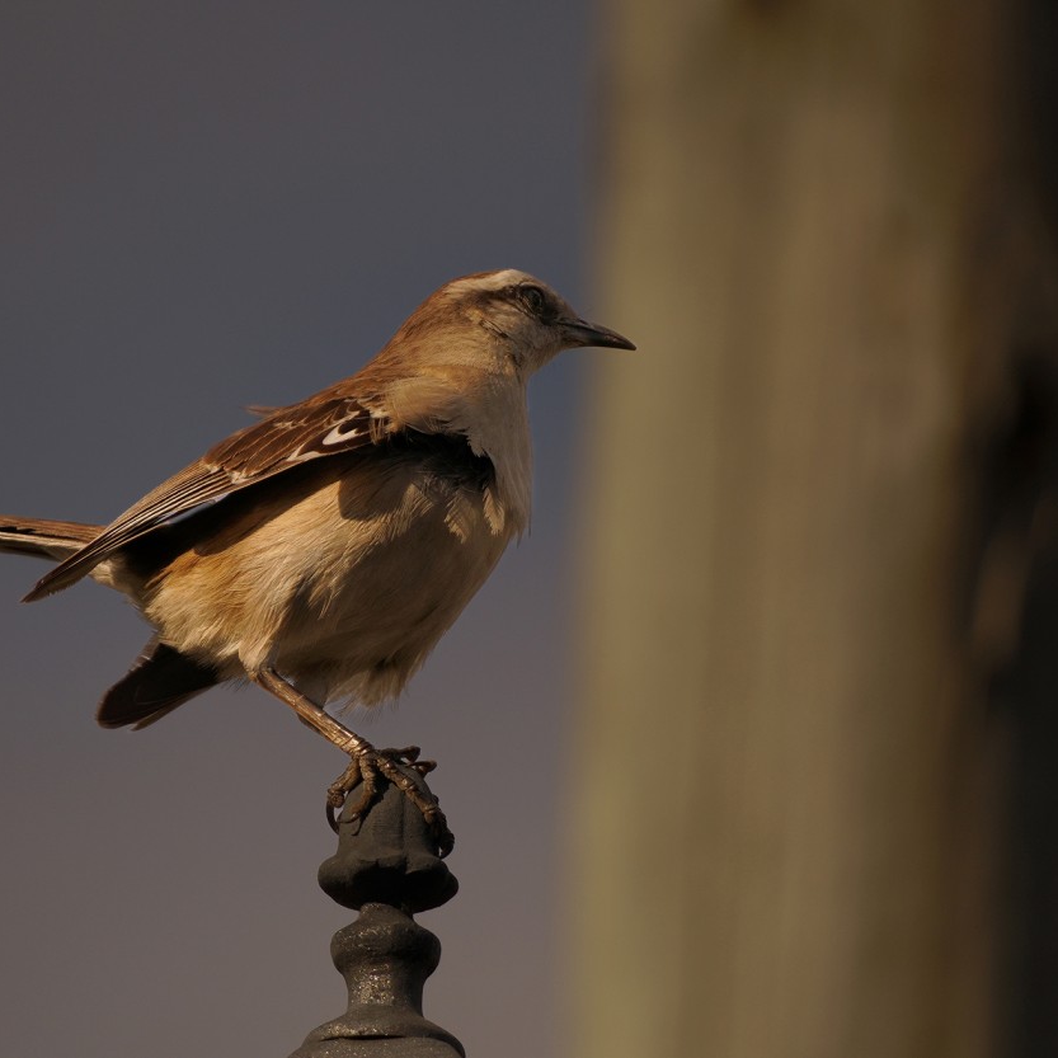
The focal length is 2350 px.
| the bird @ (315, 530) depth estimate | 0.631 meters |
